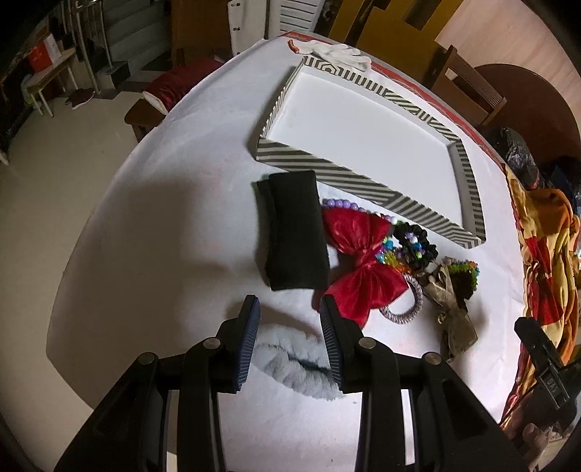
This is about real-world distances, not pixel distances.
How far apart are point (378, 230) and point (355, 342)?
0.14m

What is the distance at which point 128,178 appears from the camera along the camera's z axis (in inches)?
7.24

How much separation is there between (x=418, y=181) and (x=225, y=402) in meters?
0.35

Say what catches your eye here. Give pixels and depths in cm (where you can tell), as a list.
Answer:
- silver elastic ring [403, 309]
- black folded band [296, 232]
- red bow [358, 261]: 18.6 cm
- grey fluffy scrunchie [294, 363]: 13.4 cm

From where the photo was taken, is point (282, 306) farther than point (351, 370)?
Yes

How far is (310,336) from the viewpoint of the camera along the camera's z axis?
14.5 centimetres

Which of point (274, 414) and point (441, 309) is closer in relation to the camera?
point (274, 414)

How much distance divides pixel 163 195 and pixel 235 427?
0.22 m

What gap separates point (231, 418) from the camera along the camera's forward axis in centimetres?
14.3

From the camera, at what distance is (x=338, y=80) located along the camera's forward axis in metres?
0.29

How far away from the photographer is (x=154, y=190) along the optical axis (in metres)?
0.19

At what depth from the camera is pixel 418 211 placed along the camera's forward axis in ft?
0.73

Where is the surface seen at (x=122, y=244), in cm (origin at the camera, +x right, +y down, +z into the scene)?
(-15.7, 0.1, 16.5)

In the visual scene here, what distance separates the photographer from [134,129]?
2.095 feet

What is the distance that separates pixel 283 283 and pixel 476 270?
0.30 metres

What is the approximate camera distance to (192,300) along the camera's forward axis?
0.551ft

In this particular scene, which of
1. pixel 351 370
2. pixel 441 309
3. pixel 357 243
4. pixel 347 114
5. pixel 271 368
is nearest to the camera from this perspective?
pixel 351 370

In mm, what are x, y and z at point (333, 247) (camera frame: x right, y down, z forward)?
(40, 3, 210)
